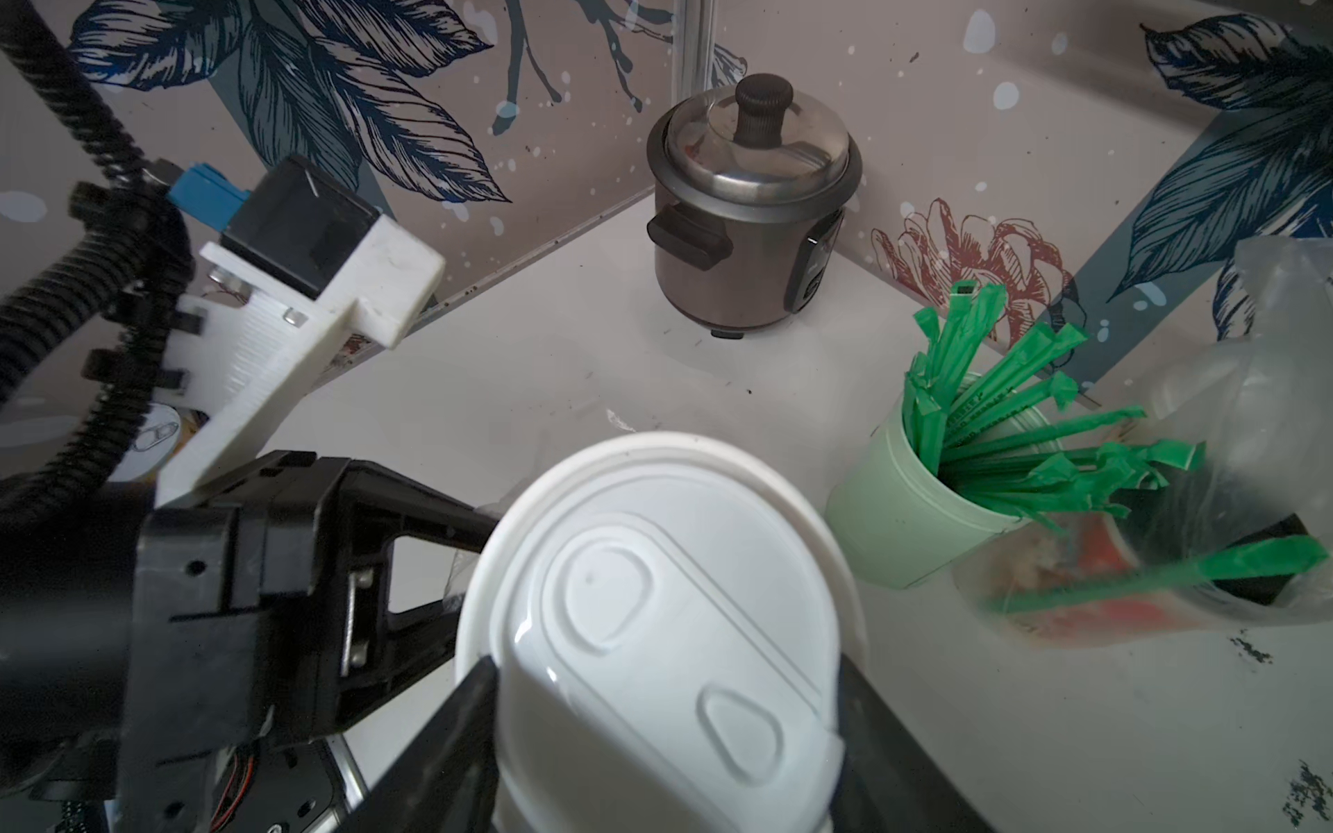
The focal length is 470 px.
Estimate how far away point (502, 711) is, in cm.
8.9
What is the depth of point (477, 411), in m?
0.494
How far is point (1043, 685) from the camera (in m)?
0.373
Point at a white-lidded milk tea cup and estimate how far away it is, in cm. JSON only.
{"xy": [650, 613], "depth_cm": 9.4}
